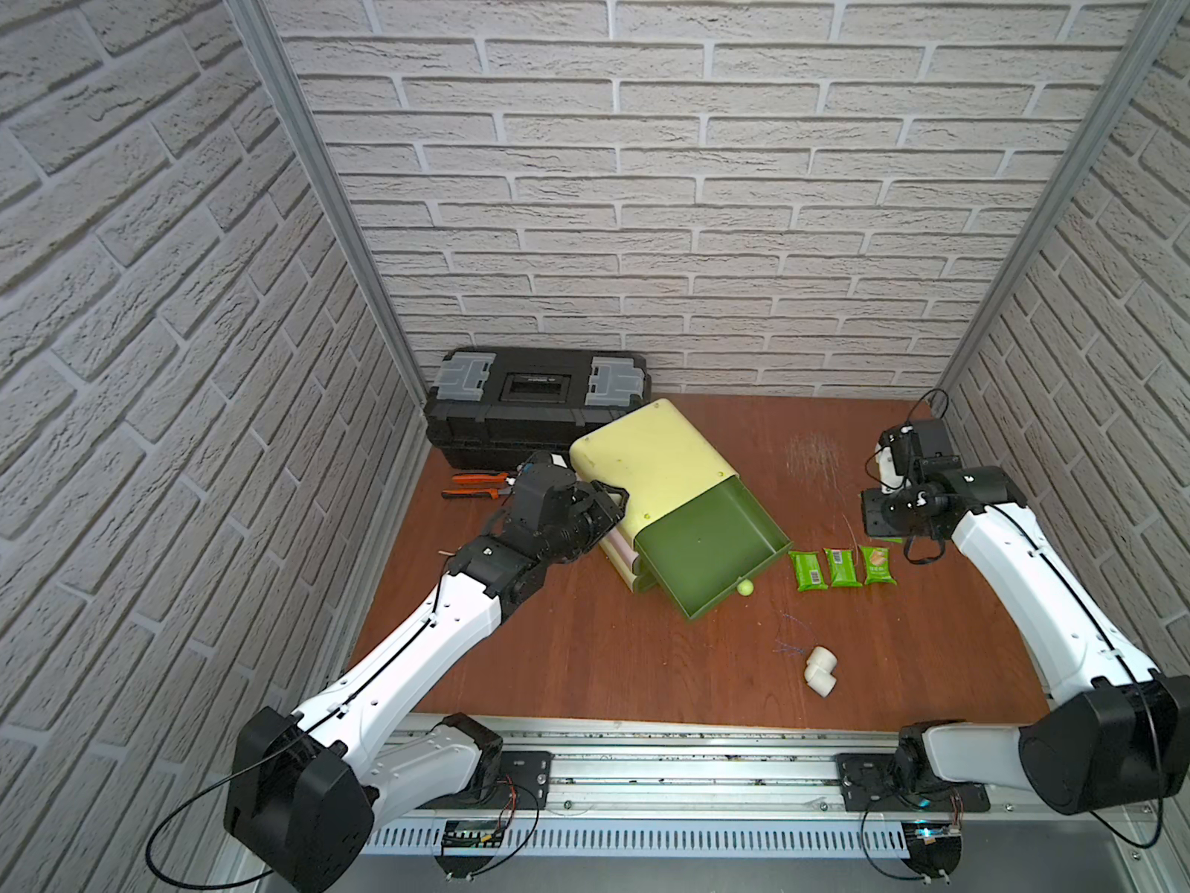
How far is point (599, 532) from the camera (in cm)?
70.2
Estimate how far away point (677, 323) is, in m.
1.12
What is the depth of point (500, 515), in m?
0.63
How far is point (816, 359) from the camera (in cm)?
119.5
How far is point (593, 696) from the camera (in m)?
0.83
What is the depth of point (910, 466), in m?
0.62
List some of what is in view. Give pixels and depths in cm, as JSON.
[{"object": "white plastic pipe elbow", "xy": [821, 664], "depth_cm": 83.6}, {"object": "black plastic toolbox", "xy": [485, 408], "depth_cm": 97.2}]
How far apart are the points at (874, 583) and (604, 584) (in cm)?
47.6
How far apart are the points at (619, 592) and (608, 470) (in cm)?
24.6
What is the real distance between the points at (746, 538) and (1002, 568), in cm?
38.9
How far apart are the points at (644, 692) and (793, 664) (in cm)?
24.2
